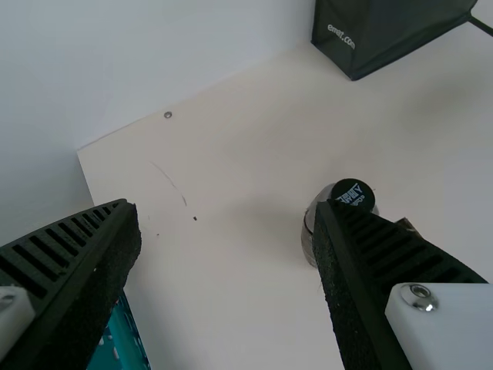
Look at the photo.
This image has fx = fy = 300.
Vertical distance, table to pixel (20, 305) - 35 cm
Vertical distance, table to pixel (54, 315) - 34 cm
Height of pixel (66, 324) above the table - 34 cm
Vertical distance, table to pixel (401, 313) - 34 cm
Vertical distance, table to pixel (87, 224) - 32 cm
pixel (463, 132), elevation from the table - 0 cm
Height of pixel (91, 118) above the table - 5 cm
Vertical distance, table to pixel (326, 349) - 0 cm
